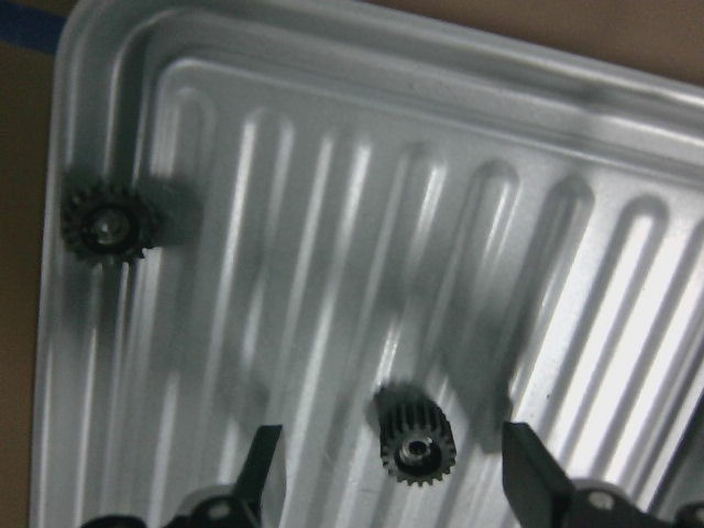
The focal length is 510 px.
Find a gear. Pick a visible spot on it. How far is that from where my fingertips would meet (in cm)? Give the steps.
Where the fingertips would meet: pixel (391, 448), depth ≈ 16.0 cm
Gear: pixel (108, 224), depth ≈ 12.8 cm
Forward = object depth - fingertip depth = 12.8 - 16.0 = -3.2 cm
Right of the fingertips ≈ -7.3 cm
Down from the fingertips ≈ -6.7 cm
Total distance = √(forward² + right² + down²) = √((-3.2)² + (-7.3)² + (-6.7)²) = 10.4 cm
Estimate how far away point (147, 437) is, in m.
0.161
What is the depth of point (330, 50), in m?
0.127
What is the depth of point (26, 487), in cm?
17.1
